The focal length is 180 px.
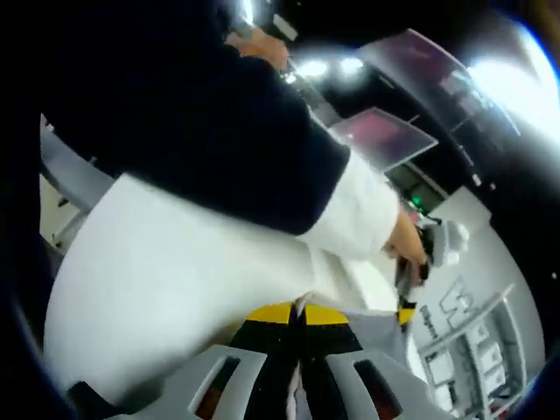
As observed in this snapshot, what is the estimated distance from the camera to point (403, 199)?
10.401ft

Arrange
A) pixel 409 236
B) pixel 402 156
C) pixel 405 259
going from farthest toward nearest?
1. pixel 402 156
2. pixel 405 259
3. pixel 409 236

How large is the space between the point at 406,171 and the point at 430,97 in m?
3.686

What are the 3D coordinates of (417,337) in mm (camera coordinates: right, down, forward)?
(1650, 1574, 1622)

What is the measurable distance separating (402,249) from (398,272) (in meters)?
0.075

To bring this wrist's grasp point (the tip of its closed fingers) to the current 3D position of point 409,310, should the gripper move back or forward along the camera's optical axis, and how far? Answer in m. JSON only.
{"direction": "forward", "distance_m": 0.114}

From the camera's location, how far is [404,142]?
0.400 meters

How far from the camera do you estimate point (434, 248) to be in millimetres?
221

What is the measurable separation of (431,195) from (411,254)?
11.790 feet

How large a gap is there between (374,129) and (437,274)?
2.462m

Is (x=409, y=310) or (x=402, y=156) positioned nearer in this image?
(x=409, y=310)

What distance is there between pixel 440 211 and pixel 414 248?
2741mm

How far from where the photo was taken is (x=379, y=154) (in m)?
0.428

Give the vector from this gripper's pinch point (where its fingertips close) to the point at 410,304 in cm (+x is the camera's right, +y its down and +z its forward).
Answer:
(18.6, 8.9, 11.0)

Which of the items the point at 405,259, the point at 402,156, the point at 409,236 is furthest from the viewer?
the point at 402,156

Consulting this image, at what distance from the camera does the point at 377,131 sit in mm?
483

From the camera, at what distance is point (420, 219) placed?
226.3 cm

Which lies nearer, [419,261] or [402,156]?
[419,261]

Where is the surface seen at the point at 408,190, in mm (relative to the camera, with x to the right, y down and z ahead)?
(2336, -543, 3182)

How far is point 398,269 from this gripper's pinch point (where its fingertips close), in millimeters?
237

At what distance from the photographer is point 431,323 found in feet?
5.265

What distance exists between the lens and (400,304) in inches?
10.08

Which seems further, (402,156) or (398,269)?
(402,156)

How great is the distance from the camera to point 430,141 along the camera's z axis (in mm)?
354

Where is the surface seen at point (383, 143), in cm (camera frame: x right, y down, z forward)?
(25.5, -20.6, 44.1)

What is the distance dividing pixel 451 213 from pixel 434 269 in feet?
2.821

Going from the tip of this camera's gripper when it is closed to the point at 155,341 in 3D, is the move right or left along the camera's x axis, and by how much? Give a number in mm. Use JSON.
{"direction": "left", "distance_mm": 71}
